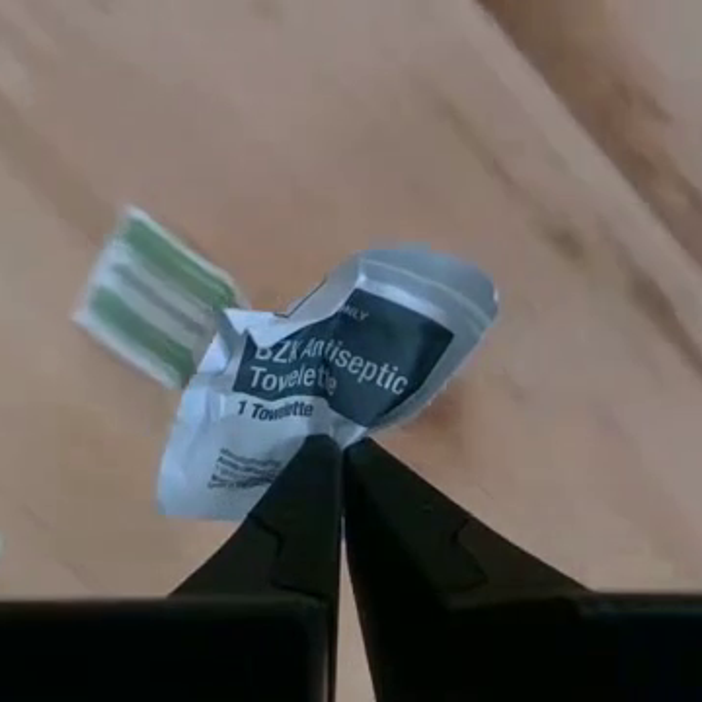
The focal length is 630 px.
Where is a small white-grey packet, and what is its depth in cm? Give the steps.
Pixel: (328, 369)
Edge pixels: (162, 456), (477, 269)
Size in pixels = √((477 − 162)² + (456 − 269)²) = 366 px
Actual size ≈ 6.0 cm
Distance = focal length × actual size ÷ size in pixels = 630 × 6.0 ÷ 366 = 10.3 cm
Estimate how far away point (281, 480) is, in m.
0.086
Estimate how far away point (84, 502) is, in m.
0.185
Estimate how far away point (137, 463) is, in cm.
17.7
